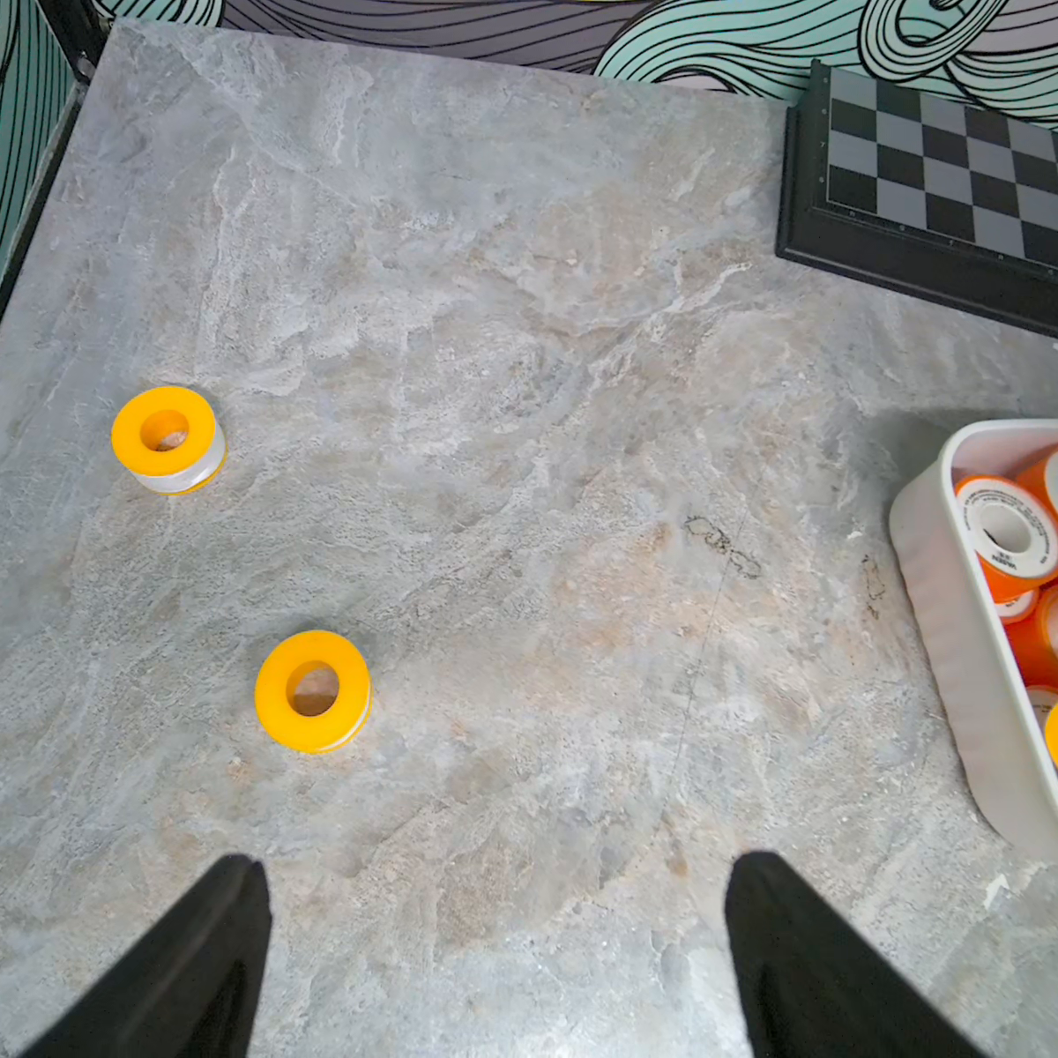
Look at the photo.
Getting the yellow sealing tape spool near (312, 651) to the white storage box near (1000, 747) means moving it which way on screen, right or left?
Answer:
Right.
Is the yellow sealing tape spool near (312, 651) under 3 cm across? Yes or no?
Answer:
No.
